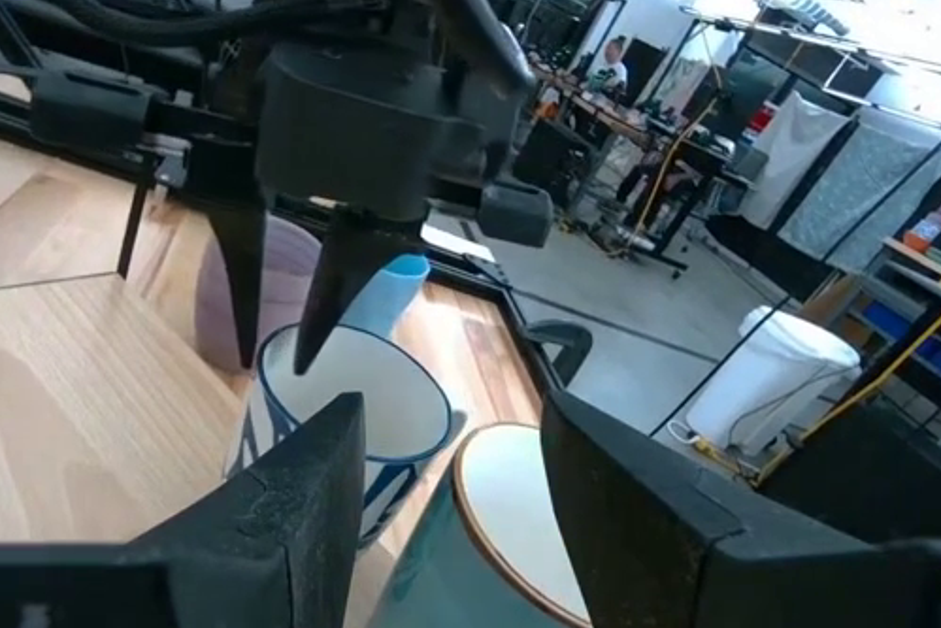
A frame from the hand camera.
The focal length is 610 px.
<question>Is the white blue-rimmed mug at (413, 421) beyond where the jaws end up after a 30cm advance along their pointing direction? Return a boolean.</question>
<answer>false</answer>
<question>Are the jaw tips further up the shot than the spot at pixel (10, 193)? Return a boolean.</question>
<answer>false</answer>
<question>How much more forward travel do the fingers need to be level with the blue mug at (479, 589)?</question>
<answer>60mm</answer>
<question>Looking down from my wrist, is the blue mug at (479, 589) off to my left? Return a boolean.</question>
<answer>false</answer>
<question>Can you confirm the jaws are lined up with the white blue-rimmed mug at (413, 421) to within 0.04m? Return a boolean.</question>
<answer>false</answer>
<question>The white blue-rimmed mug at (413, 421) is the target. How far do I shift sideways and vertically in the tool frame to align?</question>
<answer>6mm to the left / 86mm down</answer>
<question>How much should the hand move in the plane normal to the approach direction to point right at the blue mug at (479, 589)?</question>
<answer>15mm to the right / 102mm down</answer>
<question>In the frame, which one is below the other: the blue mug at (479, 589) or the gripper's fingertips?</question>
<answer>the blue mug at (479, 589)</answer>
